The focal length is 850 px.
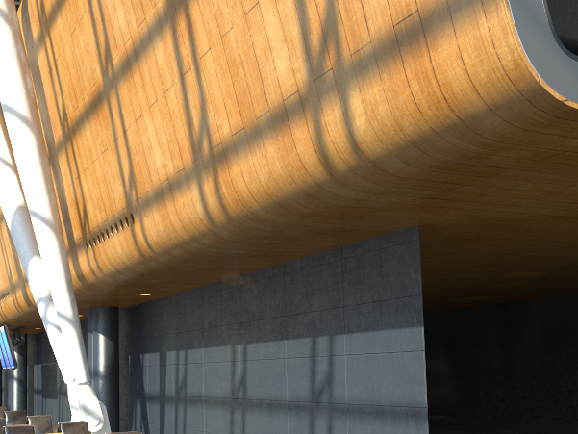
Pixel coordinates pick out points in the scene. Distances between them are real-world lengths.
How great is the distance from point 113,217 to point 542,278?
24.9 feet

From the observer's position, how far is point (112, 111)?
37.2 ft

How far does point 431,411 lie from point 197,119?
19201 mm

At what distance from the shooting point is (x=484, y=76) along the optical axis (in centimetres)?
512

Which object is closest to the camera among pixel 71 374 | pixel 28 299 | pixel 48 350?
pixel 71 374

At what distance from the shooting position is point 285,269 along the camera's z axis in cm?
1156

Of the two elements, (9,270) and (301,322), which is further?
(9,270)

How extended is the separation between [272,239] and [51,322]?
764 centimetres

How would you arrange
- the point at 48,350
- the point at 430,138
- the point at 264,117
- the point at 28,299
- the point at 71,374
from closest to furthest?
the point at 430,138 → the point at 264,117 → the point at 71,374 → the point at 28,299 → the point at 48,350

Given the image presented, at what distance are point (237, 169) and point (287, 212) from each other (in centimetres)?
67

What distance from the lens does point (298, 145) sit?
7186mm

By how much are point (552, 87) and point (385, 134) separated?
1.52m

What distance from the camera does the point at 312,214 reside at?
26.4ft

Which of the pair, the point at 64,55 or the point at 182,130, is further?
the point at 64,55

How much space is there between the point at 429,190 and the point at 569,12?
773 cm

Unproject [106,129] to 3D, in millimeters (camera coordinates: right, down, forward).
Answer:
(-2478, -1177, 11722)

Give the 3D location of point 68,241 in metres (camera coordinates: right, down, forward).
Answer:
(-3.83, 0.43, 14.91)

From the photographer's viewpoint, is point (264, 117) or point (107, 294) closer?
point (264, 117)

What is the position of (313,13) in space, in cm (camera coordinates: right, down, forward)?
(19, -154, 660)

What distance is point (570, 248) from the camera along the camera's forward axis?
35.9 ft

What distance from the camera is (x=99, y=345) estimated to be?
59.1ft

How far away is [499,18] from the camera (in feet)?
16.0

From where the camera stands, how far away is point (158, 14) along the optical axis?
30.5 ft
